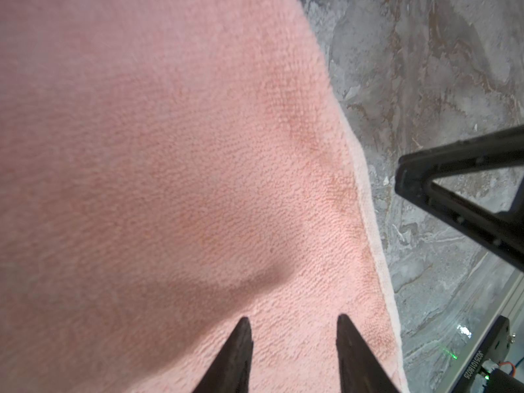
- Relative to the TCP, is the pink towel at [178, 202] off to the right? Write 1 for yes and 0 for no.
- 0
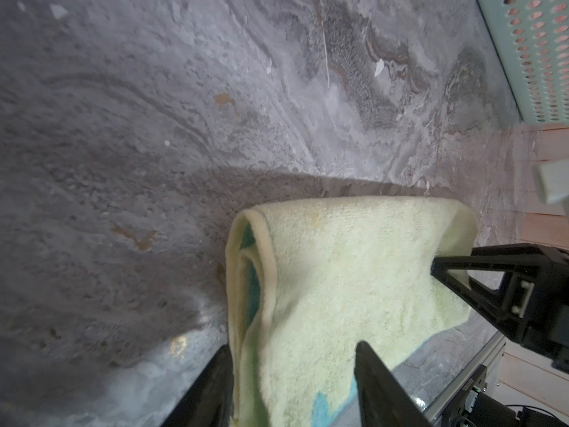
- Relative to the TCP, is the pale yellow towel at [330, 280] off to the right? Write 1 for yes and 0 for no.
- 1
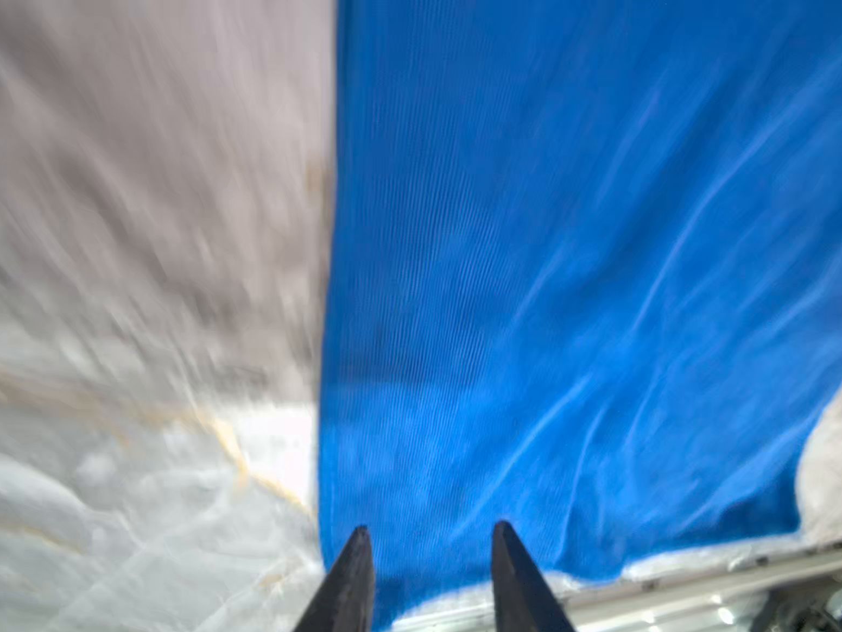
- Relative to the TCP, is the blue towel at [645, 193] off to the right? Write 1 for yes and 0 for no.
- 1
